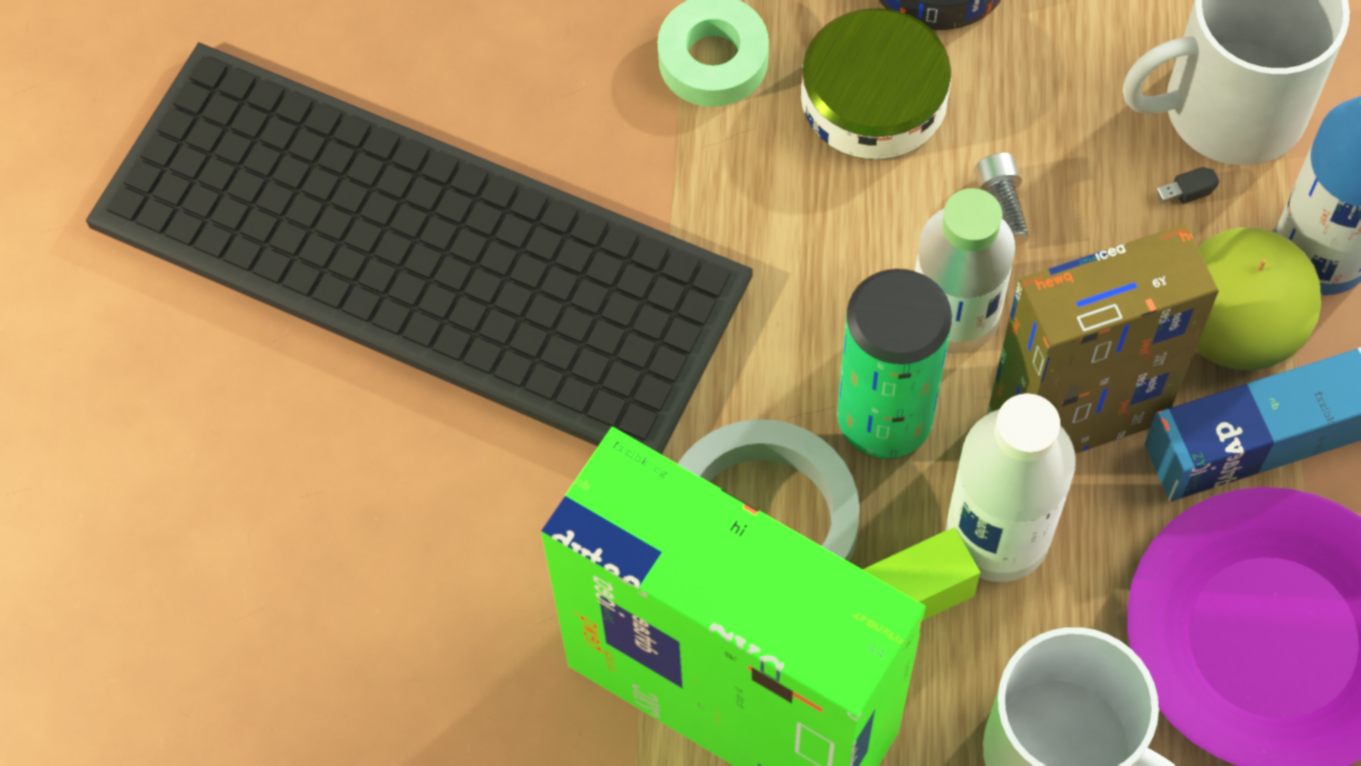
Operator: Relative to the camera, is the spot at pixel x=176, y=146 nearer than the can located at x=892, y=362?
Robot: no
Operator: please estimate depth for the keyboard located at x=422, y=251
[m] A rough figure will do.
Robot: roughly 1.4 meters
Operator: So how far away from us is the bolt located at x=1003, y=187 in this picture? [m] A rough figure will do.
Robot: roughly 1.4 meters
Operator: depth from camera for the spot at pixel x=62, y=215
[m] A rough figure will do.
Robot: roughly 1.4 meters
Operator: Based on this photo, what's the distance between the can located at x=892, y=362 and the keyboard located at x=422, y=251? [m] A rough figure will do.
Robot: roughly 0.3 meters
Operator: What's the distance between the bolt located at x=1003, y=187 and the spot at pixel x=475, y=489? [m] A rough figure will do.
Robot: roughly 0.3 meters
